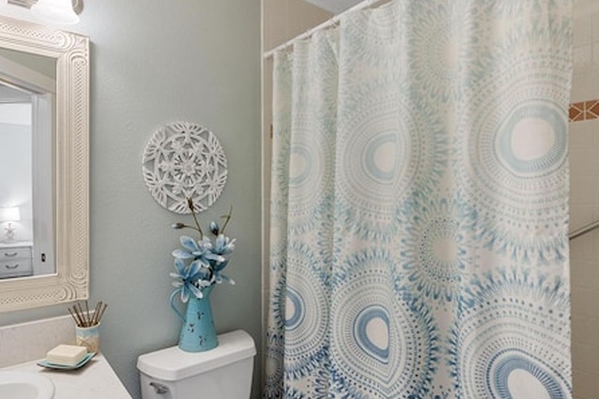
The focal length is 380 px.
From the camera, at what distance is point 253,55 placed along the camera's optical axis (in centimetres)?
177

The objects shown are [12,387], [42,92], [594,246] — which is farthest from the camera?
[594,246]

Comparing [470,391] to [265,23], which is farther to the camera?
[265,23]

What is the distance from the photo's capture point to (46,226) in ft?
3.77

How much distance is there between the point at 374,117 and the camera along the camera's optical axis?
1.36m

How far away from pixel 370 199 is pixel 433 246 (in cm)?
25

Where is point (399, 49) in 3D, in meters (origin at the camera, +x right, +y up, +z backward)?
(0.30, 0.47, -1.26)

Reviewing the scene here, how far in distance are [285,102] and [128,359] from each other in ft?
4.07

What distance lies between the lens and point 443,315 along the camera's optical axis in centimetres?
124

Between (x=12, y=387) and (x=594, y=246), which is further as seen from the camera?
(x=594, y=246)

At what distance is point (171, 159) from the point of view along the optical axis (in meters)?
1.46

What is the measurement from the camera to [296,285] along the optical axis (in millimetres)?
1590

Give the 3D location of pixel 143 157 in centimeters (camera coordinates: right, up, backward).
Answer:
(-60, 16, -139)

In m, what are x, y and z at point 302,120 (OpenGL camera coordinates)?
(0.00, 0.33, -1.61)

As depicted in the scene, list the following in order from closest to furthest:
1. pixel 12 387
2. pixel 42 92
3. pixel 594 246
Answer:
1. pixel 12 387
2. pixel 42 92
3. pixel 594 246

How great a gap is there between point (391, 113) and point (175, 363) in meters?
1.13

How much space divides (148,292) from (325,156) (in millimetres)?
874

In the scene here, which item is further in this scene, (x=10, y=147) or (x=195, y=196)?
(x=195, y=196)

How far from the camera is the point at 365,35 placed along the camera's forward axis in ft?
4.56

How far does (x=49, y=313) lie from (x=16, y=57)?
0.83m

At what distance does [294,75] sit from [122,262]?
1022mm

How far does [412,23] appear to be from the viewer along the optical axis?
1.24 metres

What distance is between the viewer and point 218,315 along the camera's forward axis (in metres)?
1.63
